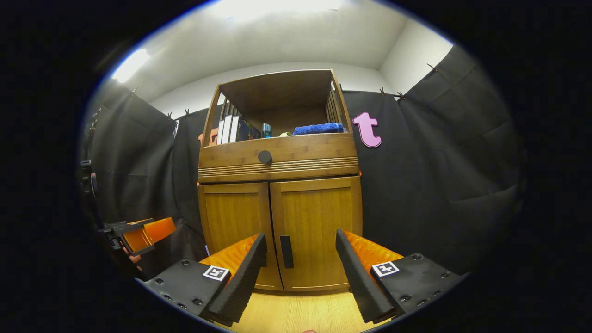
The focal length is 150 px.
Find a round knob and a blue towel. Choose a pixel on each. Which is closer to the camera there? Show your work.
Round knob: pixel (265, 157), depth ≈ 43.0 cm
Blue towel: pixel (319, 128), depth ≈ 50.7 cm
Comparison: 43.0 < 50.7
Answer: round knob
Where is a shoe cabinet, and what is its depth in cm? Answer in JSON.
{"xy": [280, 185], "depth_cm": 44.6}
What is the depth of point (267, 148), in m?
0.477
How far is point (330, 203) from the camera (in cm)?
42.8
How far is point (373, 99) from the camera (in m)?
0.975
